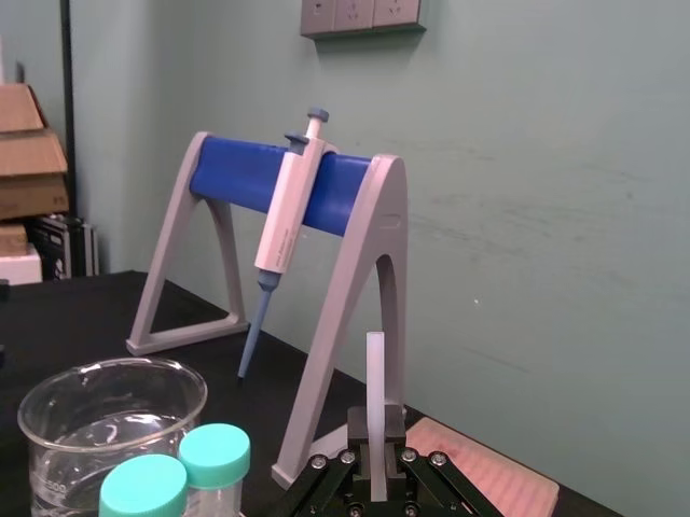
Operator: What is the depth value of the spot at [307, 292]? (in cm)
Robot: 93.6 centimetres
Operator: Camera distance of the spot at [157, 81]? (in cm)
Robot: 122.3 centimetres
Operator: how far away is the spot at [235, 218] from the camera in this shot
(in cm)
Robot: 106.0 centimetres
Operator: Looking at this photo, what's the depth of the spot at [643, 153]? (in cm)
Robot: 54.6 centimetres
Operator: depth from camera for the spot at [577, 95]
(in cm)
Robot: 58.3 centimetres
